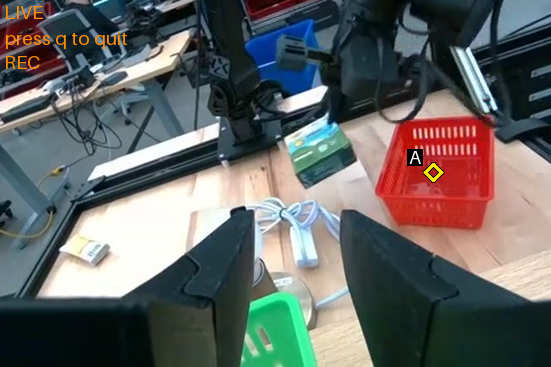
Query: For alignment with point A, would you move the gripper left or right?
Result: right
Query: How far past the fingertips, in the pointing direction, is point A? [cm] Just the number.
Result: 35.6
